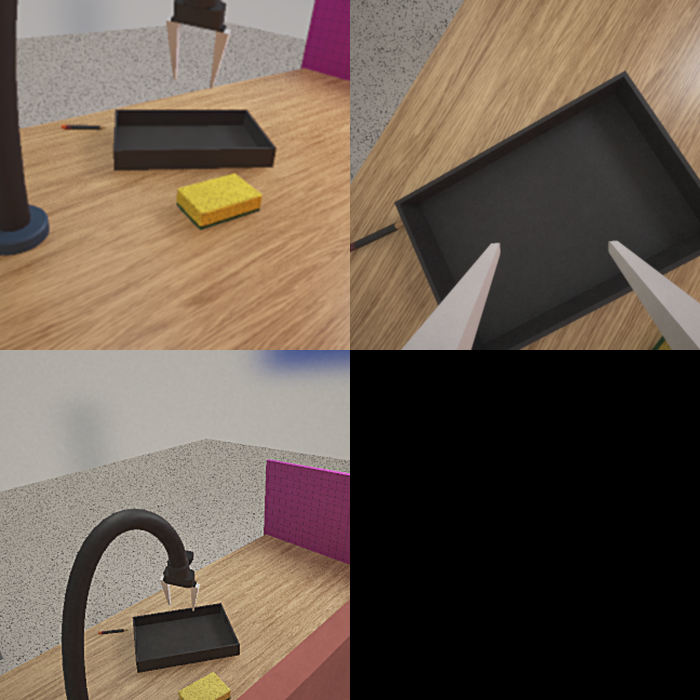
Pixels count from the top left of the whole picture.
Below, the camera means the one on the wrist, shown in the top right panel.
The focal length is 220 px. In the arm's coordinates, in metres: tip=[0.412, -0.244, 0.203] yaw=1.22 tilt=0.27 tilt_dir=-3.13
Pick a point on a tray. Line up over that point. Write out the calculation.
Tray: at (563, 214)
Where the gripper would land: (556, 223)
Error right in the picture ~ 0.010 m
Error up in the picture ~ 0.010 m
Picture right, in the arm's axes = (cos(yaw), sin(yaw)) = (cos(1.22), sin(1.22)) = (0.344, 0.939)
Picture up, in the arm's axes = (-sin(yaw), cos(yaw)) = (-0.939, 0.344)
Move = error right * picture right + error up * picture up = 0.010 * (0.344, 0.939) + 0.010 * (-0.939, 0.344) = (-0.006, 0.013) m
New position = tip + move = (0.412, -0.244) + (-0.006, 0.013) = (0.406, -0.231) m
Distance to move = sqrt((-0.006)**2 + 0.013**2) = 0.014 m
Lined up already (within 0.02 m)? 0.014 < 0.02, so yes
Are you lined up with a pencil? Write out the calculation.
Pencil: at (371, 238)
Where the gripper would land: (556, 223)
Error right in the picture ~ -0.235 m
Error up in the picture ~ -0.013 m
Picture right, in the arm's axes = (cos(yaw), sin(yaw)) = (cos(1.22), sin(1.22)) = (0.344, 0.939)
Picture up, in the arm's axes = (-sin(yaw), cos(yaw)) = (-0.939, 0.344)
Move = error right * picture right + error up * picture up = -0.235 * (0.344, 0.939) + (-0.013) * (-0.939, 0.344) = (-0.069, -0.225) m
New position = tip + move = (0.412, -0.244) + (-0.069, -0.225) = (0.343, -0.469) m
Distance to move = sqrt((-0.069)**2 + (-0.225)**2) = 0.235 m
Lined up (within 0.02 m)? 0.235 >= 0.02, so no
